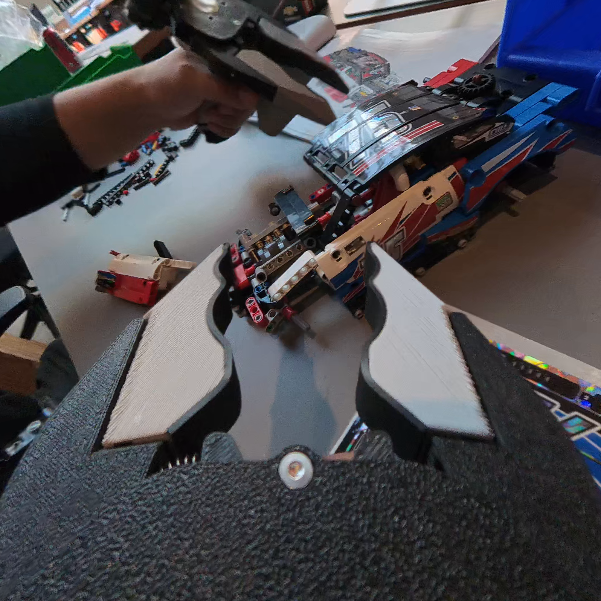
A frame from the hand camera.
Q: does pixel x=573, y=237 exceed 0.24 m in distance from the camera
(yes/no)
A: No
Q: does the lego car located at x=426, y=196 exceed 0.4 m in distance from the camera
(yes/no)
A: No
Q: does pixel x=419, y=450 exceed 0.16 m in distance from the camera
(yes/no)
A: No
